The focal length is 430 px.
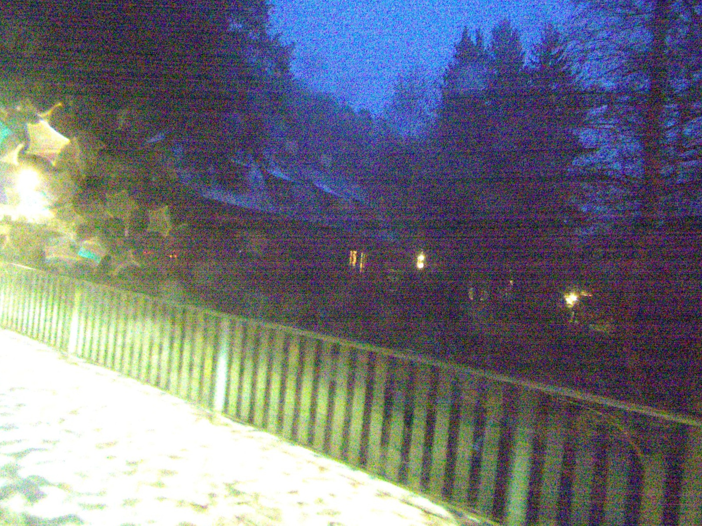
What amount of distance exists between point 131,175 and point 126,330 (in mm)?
4480

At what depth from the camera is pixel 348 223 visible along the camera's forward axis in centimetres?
1551

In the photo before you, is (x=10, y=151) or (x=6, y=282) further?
(x=10, y=151)

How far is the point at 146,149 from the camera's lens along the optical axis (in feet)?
38.3

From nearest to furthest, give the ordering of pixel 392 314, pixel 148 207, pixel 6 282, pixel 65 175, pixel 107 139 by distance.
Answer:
pixel 6 282 < pixel 148 207 < pixel 107 139 < pixel 65 175 < pixel 392 314

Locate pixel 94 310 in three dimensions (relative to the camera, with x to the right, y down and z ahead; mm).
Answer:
(-2859, 512, 4658)

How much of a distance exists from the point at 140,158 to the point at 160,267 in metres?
3.38

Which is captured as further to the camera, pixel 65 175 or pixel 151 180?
pixel 65 175

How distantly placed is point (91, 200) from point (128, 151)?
10.2ft

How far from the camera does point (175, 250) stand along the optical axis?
19462 millimetres

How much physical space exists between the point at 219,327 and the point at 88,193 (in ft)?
18.5

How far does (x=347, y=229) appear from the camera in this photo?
15919 mm

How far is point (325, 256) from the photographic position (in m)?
11.8

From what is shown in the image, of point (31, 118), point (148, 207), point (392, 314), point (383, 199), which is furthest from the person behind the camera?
point (383, 199)

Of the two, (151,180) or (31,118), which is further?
(31,118)

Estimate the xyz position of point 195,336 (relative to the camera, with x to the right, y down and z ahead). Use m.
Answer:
(-4.35, 1.98, 11.83)

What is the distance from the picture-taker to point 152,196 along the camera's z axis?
8.79m

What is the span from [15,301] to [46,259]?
5946 mm

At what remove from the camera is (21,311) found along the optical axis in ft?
18.0

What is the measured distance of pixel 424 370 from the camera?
24.9 m

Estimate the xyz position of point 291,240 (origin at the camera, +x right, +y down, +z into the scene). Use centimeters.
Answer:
(-155, -56, 1126)

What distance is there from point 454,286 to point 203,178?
15.1 meters

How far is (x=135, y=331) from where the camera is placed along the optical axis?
36.6ft
